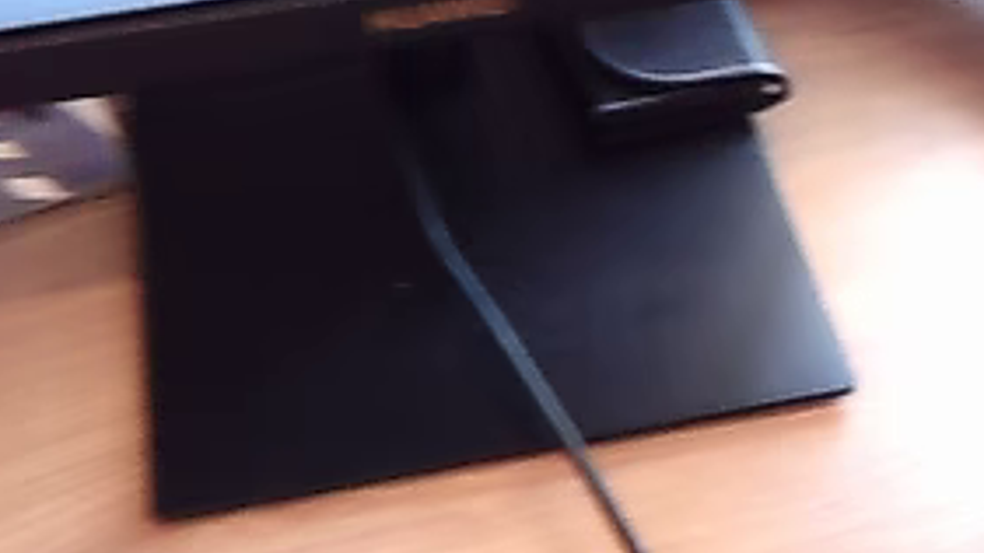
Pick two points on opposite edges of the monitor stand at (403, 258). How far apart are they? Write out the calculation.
True size ~ 18.1 cm
Edges: (146, 307), (776, 189)
Size in pixels = sqrt((776 - 146)**2 + (307 - 189)**2) = 641 px
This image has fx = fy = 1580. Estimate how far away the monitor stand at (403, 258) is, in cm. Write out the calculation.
Distance = focal length * true size / size in pixels = 1580 * 18.1 / 641 = 44.6 cm
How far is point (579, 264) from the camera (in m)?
0.442
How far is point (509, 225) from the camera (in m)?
0.452
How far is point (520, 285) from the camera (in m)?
0.437
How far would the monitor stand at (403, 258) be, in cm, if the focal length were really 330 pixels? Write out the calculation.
Distance = focal length * true size / size in pixels = 330 * 18.1 / 641 = 9.3 cm
